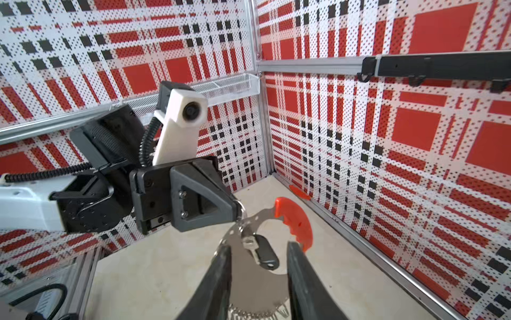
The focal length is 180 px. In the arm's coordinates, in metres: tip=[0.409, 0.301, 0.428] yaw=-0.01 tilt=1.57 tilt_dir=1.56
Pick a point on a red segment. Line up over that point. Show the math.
Red segment: at (416, 124)
Spot straight below the gripper: below the image
Offset right in the image ≈ 0.301 m
Offset up in the image ≈ 0.268 m
Image right, in the arm's axes = (cos(yaw), sin(yaw)) = (cos(-0.01), sin(-0.01)) = (1.000, -0.010)
Image up, in the arm's axes = (-sin(yaw), cos(yaw)) = (0.010, 1.000)
Move = offset right × image right + offset up × image up = 0.301 × (1.000, -0.010) + 0.268 × (0.010, 1.000) = (0.304, 0.265) m
Target = tip + move = (0.409, 0.301) + (0.304, 0.265) = (0.713, 0.566) m
Length of the move = √(0.304² + 0.265²) = 0.403 m
Lined up before moving (within 0.02 m)? 0.403 ≥ 0.02, so no
